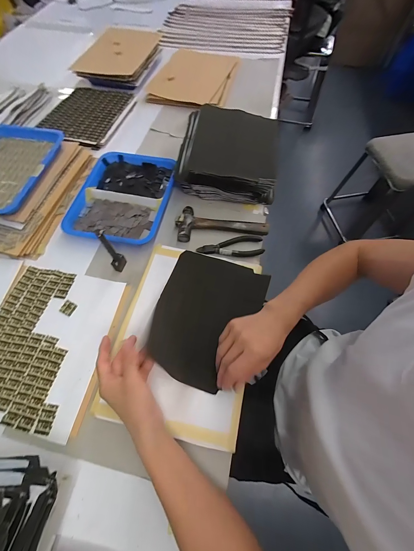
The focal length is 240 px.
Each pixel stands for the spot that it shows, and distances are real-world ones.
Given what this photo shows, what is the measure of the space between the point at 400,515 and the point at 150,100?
103.1cm

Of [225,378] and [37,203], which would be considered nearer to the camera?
[225,378]

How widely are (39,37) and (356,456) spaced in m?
1.774

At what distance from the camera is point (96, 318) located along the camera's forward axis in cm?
47.2

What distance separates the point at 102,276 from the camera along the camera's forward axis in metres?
0.509

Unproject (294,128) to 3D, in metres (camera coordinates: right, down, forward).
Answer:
(0.618, -1.042, 1.690)

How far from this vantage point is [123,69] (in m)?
0.880

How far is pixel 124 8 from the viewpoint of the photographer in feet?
3.660

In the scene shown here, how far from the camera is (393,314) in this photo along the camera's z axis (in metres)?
0.293

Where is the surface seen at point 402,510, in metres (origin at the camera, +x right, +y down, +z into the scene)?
(0.149, 0.179, 0.182)

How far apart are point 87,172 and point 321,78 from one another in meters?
1.610

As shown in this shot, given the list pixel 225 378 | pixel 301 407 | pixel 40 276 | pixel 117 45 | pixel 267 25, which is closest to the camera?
pixel 225 378

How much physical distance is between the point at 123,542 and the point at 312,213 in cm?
240.4

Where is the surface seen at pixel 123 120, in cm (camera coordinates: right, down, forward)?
(-25.0, -46.4, 71.7)

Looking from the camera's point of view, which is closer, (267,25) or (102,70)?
(102,70)

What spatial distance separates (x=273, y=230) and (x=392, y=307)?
7.119 feet

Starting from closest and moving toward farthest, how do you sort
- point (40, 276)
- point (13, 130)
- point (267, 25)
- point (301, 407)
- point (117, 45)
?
point (301, 407)
point (40, 276)
point (13, 130)
point (117, 45)
point (267, 25)

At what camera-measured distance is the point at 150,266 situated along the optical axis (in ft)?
1.683

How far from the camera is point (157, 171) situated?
0.626 meters

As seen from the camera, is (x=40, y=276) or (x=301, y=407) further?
(x=40, y=276)

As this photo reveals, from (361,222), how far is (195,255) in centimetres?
122.7

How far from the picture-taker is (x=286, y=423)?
1.548ft

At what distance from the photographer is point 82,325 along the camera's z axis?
46.5 centimetres
